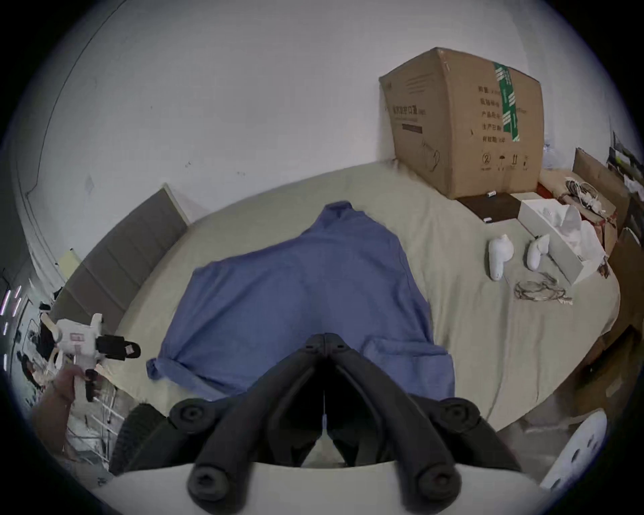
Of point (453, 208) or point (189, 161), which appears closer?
point (453, 208)

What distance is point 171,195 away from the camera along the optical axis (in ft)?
3.461

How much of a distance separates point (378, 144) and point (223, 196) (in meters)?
1.031

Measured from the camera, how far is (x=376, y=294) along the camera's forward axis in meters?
0.345

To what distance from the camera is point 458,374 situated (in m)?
0.196

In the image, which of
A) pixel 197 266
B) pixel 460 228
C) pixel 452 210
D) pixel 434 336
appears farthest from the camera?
pixel 197 266

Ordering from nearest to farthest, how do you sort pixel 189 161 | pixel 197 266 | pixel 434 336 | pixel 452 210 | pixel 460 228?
pixel 434 336 < pixel 460 228 < pixel 452 210 < pixel 197 266 < pixel 189 161

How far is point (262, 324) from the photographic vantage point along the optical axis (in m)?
0.365

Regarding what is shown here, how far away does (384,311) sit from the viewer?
315mm

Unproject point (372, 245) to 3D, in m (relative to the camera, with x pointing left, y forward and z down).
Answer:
(-0.120, 0.442, -0.030)

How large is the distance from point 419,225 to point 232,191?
3.656ft

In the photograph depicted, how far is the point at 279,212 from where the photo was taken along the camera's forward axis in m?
0.774

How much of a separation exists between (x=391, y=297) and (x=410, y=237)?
188 mm

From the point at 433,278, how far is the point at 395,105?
0.860 m

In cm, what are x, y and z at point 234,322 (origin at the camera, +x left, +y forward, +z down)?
(19.6, 38.6, 14.6)

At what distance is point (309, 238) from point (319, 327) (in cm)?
27.5

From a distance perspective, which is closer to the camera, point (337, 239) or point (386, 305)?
point (386, 305)

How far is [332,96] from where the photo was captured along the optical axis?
76.6 centimetres

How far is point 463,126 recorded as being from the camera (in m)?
0.365

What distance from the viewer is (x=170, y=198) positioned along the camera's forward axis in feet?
3.460

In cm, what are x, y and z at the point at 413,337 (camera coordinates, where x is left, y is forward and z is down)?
(-14.4, 26.2, 12.6)

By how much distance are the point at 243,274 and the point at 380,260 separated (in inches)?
14.46
